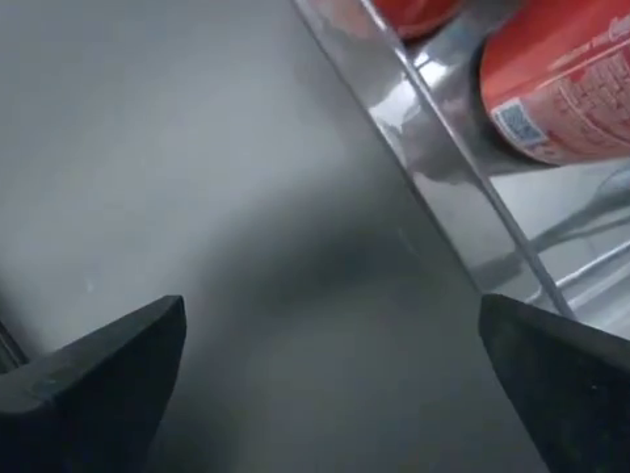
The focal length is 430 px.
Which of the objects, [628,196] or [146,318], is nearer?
[146,318]

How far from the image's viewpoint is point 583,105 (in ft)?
0.41

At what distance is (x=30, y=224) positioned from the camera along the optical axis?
0.551ft

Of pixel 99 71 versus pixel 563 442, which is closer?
pixel 563 442

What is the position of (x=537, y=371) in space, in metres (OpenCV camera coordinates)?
(0.045, 0.027, 0.087)

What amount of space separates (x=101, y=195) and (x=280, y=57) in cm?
8.9

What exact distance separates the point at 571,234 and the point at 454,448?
9.9 centimetres

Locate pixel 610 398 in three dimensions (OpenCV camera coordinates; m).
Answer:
(0.048, 0.027, 0.071)

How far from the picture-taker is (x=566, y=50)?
12.3 centimetres

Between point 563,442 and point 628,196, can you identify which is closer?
point 563,442

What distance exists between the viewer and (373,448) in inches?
7.02

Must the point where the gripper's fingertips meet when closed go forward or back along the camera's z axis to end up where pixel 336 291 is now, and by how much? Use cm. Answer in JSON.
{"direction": "forward", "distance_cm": 6.2}

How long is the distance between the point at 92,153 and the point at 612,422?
0.18 m

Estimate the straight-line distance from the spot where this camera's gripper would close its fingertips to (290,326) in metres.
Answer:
0.07

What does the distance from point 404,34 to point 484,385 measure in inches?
5.61

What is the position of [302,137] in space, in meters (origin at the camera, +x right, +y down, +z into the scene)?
(-0.005, -0.039, 0.166)

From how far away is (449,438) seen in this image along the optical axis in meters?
0.18

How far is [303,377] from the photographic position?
0.17 m

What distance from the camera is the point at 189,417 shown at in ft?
0.58

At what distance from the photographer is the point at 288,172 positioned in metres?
0.17

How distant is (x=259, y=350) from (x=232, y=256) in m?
0.04

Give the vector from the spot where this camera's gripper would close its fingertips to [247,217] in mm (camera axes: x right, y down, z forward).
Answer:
(-32, -28, 59)

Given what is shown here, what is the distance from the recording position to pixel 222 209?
16.8cm

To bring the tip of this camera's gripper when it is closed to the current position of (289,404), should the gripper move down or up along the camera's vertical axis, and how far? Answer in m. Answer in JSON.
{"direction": "down", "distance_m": 0.050}
